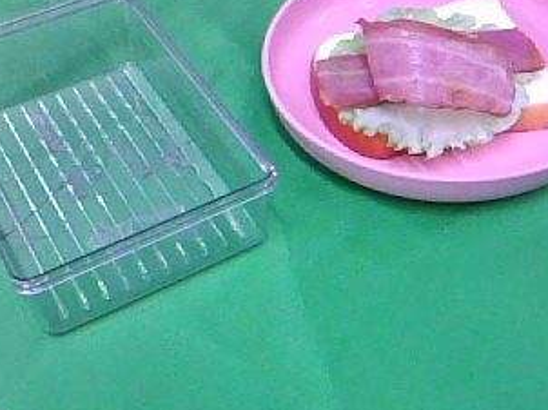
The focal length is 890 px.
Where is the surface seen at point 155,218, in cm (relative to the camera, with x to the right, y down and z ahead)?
(-6.3, 0.7, 47.8)

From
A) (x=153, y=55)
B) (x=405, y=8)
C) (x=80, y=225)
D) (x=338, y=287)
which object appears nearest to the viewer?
(x=338, y=287)

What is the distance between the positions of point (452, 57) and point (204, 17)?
0.193 metres

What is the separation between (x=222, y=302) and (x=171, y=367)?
43 millimetres

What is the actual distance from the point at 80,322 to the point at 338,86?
0.632ft

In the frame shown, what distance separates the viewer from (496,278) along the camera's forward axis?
1.457 ft

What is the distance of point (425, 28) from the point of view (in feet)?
1.571

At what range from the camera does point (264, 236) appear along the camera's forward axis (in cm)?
46.4

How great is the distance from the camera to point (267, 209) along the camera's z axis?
1.539 feet

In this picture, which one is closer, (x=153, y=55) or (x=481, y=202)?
(x=481, y=202)

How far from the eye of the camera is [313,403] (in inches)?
15.75

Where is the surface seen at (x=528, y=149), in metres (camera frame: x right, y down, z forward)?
(0.142, -0.031, 0.499)

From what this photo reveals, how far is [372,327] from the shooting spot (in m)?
0.427

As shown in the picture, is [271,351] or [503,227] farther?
[503,227]

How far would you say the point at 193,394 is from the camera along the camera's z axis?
1.330ft

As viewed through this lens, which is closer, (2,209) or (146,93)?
(2,209)

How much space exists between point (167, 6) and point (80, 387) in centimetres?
29.6

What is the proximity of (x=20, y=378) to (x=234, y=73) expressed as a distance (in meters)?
0.235

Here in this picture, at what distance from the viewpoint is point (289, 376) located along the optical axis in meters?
0.410

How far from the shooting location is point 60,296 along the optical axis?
1.384 ft

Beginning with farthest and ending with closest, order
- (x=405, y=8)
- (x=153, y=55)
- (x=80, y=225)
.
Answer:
1. (x=405, y=8)
2. (x=153, y=55)
3. (x=80, y=225)

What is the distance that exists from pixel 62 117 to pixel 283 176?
0.465 ft

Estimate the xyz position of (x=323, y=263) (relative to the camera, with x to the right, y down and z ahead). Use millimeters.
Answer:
(25, 30, 454)
